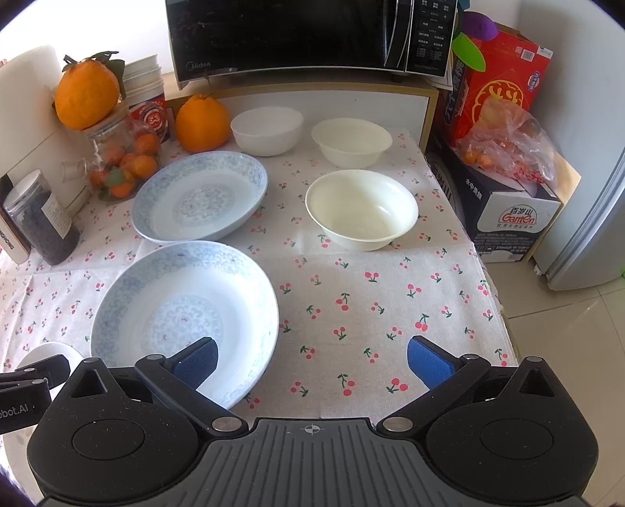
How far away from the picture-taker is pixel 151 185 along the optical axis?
0.343m

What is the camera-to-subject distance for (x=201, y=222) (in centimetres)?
32.3

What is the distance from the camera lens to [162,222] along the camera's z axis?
1.074ft

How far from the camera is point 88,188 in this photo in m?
0.358

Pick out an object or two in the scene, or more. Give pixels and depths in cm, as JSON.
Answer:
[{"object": "worktop", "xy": [371, 296], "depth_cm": 27.3}, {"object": "microwave", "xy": [312, 35], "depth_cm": 33.6}]

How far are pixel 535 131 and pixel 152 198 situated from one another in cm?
76.7

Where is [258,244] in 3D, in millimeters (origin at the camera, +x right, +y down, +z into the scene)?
(-59, -26, 309)

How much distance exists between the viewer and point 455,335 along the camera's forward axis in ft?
0.797

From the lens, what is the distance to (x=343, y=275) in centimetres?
28.6

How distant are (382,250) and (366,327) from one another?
9.1 centimetres

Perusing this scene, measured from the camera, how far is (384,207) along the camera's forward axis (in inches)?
12.87

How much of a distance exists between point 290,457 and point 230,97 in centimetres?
54.4

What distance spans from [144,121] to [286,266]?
36.6 centimetres

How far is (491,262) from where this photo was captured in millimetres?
700

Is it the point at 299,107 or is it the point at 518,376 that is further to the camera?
the point at 299,107

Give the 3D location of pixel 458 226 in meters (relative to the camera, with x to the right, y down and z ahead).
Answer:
(0.179, -0.052, 0.326)

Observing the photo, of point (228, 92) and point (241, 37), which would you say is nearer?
point (241, 37)

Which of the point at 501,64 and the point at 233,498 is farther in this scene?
the point at 501,64
